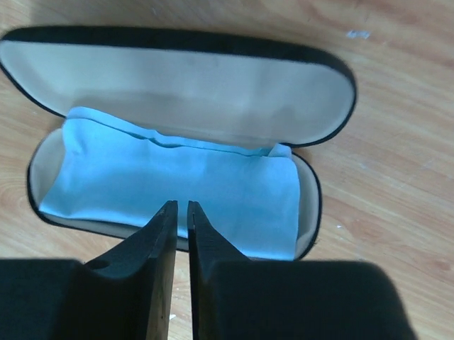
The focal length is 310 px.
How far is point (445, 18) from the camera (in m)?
0.13
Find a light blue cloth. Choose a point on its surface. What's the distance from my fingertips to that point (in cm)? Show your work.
Where the fingertips would meet: at (182, 208), depth: about 14.9 cm
Light blue cloth: at (180, 184), depth: about 17.1 cm
Forward = object depth - fingertip depth = 17.1 - 14.9 = 2.2 cm
Right of the fingertips: about -0.2 cm
Down from the fingertips: about -1.0 cm
Distance = sqrt(forward^2 + right^2 + down^2) = sqrt(2.2^2 + (-0.2)^2 + (-1.0)^2) = 2.4 cm
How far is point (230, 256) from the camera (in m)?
0.08
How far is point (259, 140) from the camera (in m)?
0.16
